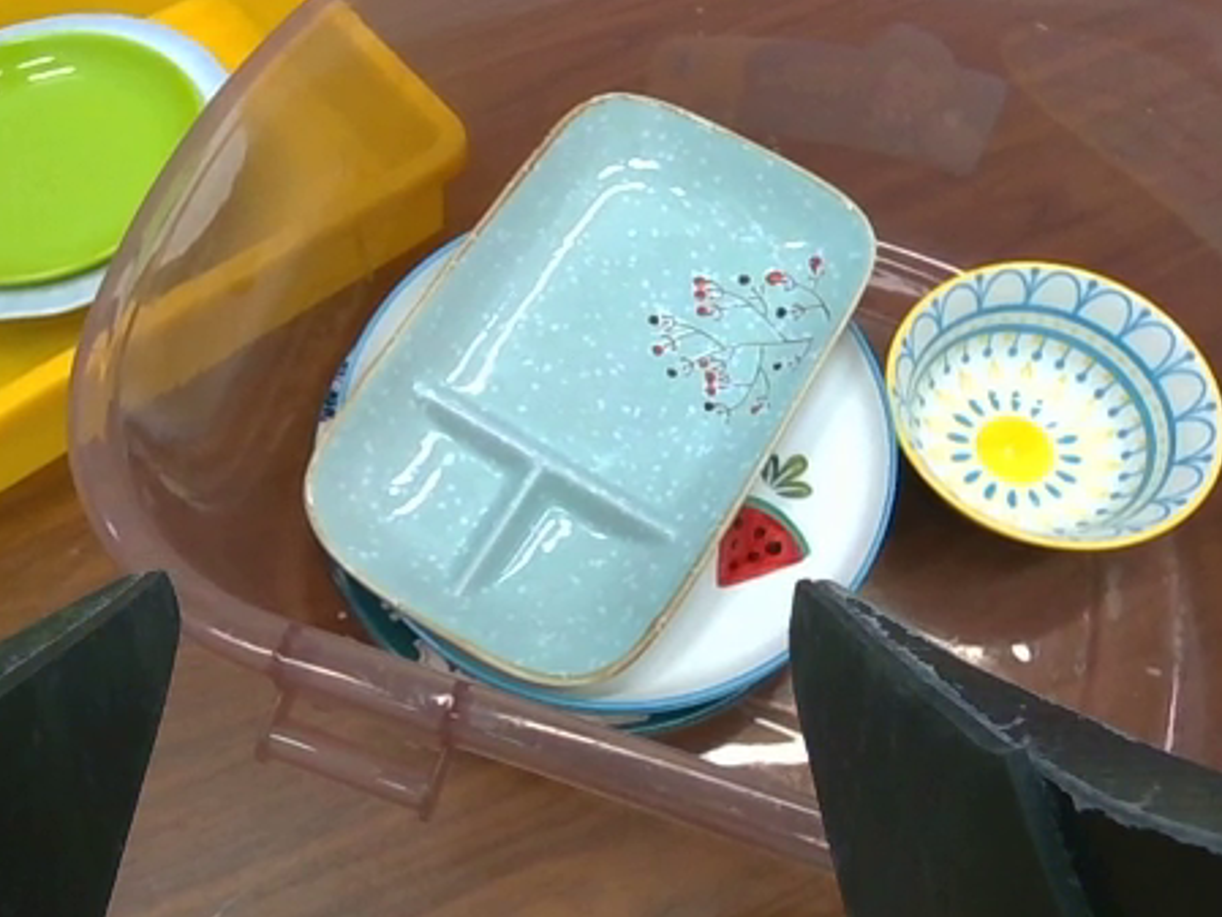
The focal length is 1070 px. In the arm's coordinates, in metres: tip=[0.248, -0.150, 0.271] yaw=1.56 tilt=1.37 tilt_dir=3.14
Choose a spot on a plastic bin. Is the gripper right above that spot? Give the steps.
Plastic bin: at (1024, 82)
Going straight down, the gripper lands at: (512, 771)
Gap right in the image ~ 0.196 m
Gap up in the image ~ 0.267 m
Image right, in the arm's axes = (cos(yaw), sin(yaw)) = (cos(1.56), sin(1.56)) = (0.011, 1.000)
Image up, in the arm's axes = (-sin(yaw), cos(yaw)) = (-1.000, 0.011)
Move = gap right * image right + gap up * image up = 0.196 * (0.011, 1.000) + 0.267 * (-1.000, 0.011) = (-0.265, 0.199) m
New position = tip + move = (0.248, -0.150) + (-0.265, 0.199) = (-0.017, 0.049) m
Distance to move = sqrt((-0.265)**2 + 0.199**2) = 0.331 m
Lined up (within 0.02 m)? 0.331 >= 0.02, so no
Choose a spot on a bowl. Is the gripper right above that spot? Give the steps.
Bowl: at (1054, 406)
Going straight down, the gripper lands at: (512, 771)
Gap right in the image ~ 0.219 m
Gap up in the image ~ 0.173 m
Image right, in the arm's axes = (cos(yaw), sin(yaw)) = (cos(1.56), sin(1.56)) = (0.011, 1.000)
Image up, in the arm's axes = (-sin(yaw), cos(yaw)) = (-1.000, 0.011)
Move = gap right * image right + gap up * image up = 0.219 * (0.011, 1.000) + 0.173 * (-1.000, 0.011) = (-0.171, 0.221) m
New position = tip + move = (0.248, -0.150) + (-0.171, 0.221) = (0.077, 0.071) m
Distance to move = sqrt((-0.171)**2 + 0.221**2) = 0.279 m
Lined up (within 0.02 m)? 0.279 >= 0.02, so no
